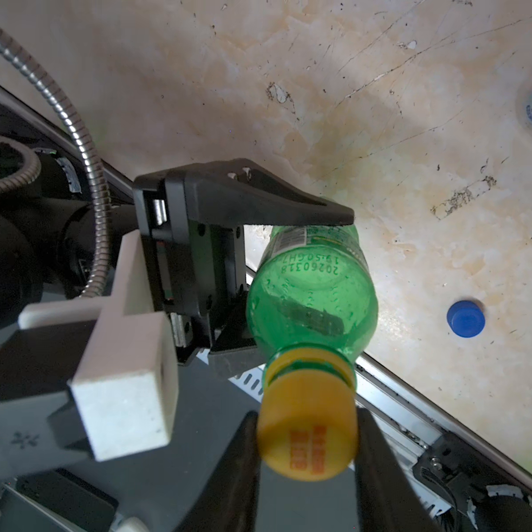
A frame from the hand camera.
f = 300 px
Q: Does the green bottle at 312,305 fall short of being as close to the camera as the yellow cap at 307,429?
A: Yes.
Q: Which statement about distance from the camera is false: the round blue cap at 466,320 is nearer or the green bottle at 312,305 is nearer?
A: The round blue cap is nearer.
Q: Which direction, right or left, would the round blue cap at 466,320 need to go to end up on the other side of the yellow cap at 307,429 as seen by the camera?
A: Left.
Q: Are both of these false from the camera's view: 'the round blue cap at 466,320 is left of the gripper' and 'the gripper is right of the round blue cap at 466,320'?
A: Yes.
Q: Plotting raw top-origin pixel (x, y) centers on a standard y-up chart, which point sits nearer the chart's bottom, the green bottle at 312,305 or the yellow cap at 307,429?
A: The green bottle.
